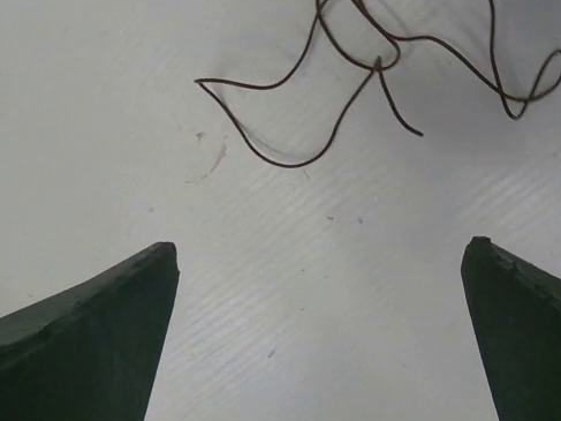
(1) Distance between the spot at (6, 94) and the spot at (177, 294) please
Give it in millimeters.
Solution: Approximately 164 mm.
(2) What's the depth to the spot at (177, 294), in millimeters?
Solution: Approximately 328 mm.
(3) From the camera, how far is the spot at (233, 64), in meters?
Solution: Approximately 0.265 m.
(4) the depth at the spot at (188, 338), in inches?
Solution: Approximately 13.3 in.
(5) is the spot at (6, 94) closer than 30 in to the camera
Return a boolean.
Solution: True
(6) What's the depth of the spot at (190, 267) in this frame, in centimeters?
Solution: Approximately 31.8 cm.
